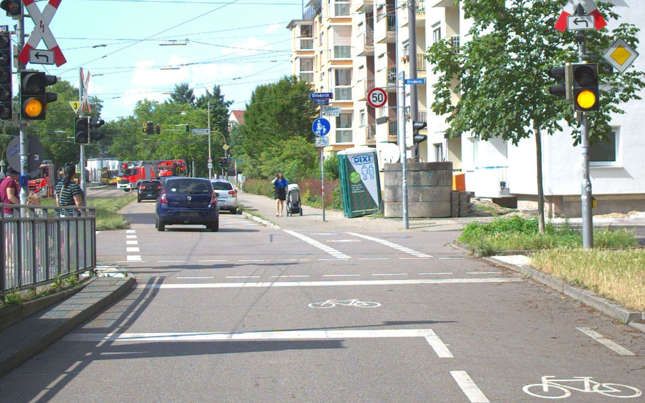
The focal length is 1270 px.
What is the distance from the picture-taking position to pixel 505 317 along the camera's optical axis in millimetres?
13041

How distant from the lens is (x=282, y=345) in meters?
11.0

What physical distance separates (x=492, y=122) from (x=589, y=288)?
10032mm

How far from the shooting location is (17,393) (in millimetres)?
8757

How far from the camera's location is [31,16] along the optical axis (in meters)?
19.5

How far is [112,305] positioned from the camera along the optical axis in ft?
46.2

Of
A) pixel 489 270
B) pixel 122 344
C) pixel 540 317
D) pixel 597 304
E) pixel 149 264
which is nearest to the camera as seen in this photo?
pixel 122 344

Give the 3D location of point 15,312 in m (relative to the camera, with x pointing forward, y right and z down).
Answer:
(11.48, -2.78, 1.01)

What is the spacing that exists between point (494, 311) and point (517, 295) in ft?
5.60

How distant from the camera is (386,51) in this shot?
75.2 meters

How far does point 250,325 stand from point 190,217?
22.1 meters

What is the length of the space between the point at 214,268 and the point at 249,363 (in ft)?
33.1

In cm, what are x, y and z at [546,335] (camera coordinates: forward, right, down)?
(1164, 206, 122)

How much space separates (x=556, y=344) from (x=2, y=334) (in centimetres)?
479

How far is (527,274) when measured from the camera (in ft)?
58.2

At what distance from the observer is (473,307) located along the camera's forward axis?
1392 cm

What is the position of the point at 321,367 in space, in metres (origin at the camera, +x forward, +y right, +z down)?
(9.79, -0.01, 1.28)

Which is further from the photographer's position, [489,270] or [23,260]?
[489,270]

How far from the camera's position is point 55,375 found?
964 centimetres

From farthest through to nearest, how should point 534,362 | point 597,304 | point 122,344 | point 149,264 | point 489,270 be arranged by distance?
1. point 149,264
2. point 489,270
3. point 597,304
4. point 122,344
5. point 534,362

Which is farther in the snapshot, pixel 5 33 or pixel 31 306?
pixel 5 33

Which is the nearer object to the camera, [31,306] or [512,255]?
[31,306]

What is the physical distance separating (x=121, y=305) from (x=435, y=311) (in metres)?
3.65
